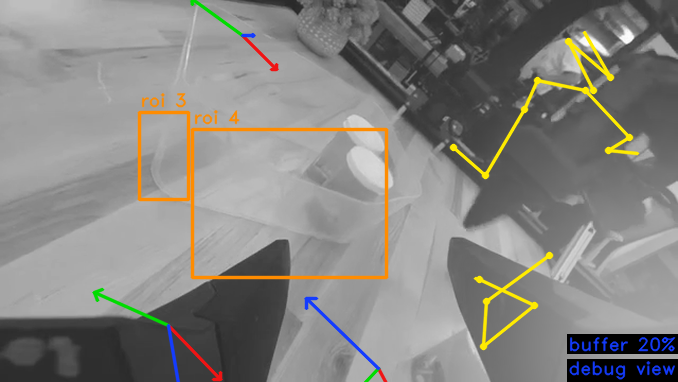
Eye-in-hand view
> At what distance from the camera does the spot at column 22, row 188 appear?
The camera is 17.4 centimeters from the spot at column 22, row 188.
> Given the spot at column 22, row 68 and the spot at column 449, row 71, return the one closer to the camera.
The spot at column 22, row 68 is the nearer one.
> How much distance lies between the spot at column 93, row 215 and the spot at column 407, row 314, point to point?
About 24.7 centimeters.
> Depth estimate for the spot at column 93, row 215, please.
It's 18.7 centimeters away.
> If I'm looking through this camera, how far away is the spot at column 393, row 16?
Estimated at 200.9 centimeters.
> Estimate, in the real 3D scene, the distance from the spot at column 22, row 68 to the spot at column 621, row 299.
roughly 104.3 centimeters
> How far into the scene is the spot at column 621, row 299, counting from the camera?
Close to 76.0 centimeters.
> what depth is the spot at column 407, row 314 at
Its depth is about 30.5 centimeters.
